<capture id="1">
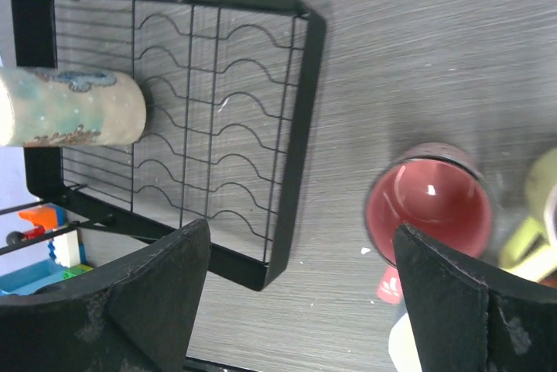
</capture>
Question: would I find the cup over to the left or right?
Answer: Left

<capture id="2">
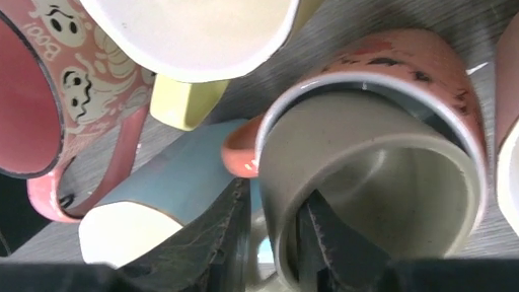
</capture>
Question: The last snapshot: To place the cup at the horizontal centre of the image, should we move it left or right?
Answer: Left

